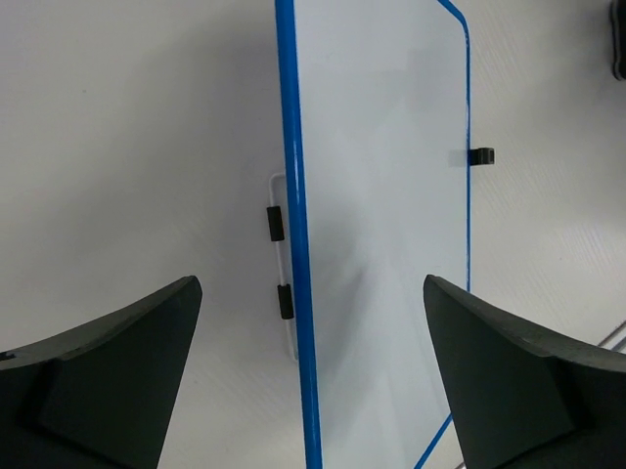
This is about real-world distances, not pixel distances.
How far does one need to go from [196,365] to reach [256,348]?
4.9 cm

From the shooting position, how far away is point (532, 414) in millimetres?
77

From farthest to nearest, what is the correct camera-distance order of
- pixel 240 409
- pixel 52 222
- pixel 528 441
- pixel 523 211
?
pixel 523 211
pixel 240 409
pixel 52 222
pixel 528 441

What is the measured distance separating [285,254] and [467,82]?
0.20m

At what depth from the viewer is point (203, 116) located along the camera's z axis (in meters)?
0.28

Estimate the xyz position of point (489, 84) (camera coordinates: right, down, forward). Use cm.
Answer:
(14.6, -13.1, 31.9)

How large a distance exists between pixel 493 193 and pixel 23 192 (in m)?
0.36

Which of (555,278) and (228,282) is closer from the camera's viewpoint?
(228,282)

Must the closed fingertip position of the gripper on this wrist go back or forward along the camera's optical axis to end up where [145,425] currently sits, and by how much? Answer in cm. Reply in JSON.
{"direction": "back", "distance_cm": 4.7}

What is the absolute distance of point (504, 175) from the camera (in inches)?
13.14

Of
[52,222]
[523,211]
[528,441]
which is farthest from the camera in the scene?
[523,211]

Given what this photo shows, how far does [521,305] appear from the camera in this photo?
358 mm

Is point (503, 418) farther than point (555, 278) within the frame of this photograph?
No

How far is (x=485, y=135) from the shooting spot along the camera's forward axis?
1.063 feet

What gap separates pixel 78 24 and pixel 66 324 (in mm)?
208

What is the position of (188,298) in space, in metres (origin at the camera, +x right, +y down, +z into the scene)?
(-0.046, 0.021, 0.137)

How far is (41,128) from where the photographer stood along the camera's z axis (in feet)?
0.84

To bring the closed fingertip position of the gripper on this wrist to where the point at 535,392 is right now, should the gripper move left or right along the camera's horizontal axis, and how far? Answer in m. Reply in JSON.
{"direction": "right", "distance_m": 0.046}

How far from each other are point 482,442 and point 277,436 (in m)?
0.26

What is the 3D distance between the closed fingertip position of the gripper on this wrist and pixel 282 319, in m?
0.17

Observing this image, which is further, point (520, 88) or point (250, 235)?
point (520, 88)

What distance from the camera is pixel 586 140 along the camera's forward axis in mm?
346

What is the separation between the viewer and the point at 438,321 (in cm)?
13.4

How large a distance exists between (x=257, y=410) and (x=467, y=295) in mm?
251

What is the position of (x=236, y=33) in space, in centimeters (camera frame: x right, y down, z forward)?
(-5.7, -14.9, 27.3)

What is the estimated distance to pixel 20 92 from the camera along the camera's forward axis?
9.90 inches

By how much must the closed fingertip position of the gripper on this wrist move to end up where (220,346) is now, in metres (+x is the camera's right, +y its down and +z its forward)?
(-0.073, 0.067, 0.154)
